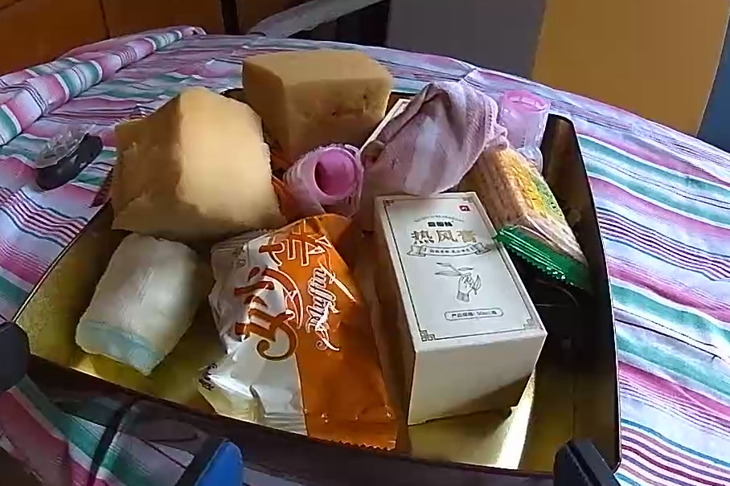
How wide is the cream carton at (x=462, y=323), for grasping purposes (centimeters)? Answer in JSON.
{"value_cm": 5.5}
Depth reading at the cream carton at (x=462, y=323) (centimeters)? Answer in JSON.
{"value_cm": 17.7}
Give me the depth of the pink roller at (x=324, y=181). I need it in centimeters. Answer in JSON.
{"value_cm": 24.1}
